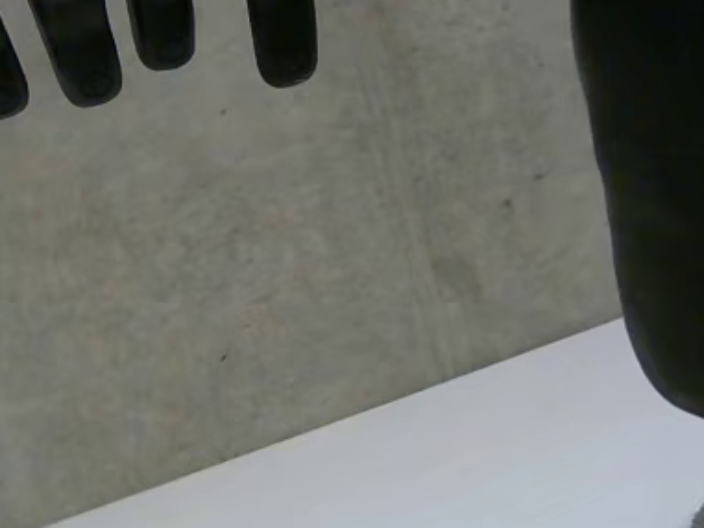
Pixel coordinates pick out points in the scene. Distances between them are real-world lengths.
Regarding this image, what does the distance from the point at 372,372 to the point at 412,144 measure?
222 millimetres

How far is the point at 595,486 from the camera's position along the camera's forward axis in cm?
50.8

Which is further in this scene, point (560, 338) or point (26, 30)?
point (560, 338)

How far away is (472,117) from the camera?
69.2 cm

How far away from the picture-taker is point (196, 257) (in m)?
0.65

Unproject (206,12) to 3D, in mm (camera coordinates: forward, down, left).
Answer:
(620, -217, 126)

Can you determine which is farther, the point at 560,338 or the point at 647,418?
the point at 560,338

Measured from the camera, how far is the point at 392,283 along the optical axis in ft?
2.31

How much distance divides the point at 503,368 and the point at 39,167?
1.549ft

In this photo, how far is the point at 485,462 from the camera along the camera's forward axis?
0.57m

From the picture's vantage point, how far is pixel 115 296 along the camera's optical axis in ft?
2.11

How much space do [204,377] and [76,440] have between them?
0.435ft

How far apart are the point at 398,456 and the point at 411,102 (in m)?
0.32

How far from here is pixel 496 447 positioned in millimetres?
586

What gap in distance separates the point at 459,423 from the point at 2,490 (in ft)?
1.40

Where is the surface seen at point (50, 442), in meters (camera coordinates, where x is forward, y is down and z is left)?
(0.653, 0.167, 0.281)

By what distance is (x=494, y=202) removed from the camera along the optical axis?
713mm

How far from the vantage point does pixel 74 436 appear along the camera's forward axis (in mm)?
657

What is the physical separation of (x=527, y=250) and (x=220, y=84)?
1.101ft

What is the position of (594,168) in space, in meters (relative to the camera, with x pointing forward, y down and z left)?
(0.729, -0.093, -0.235)
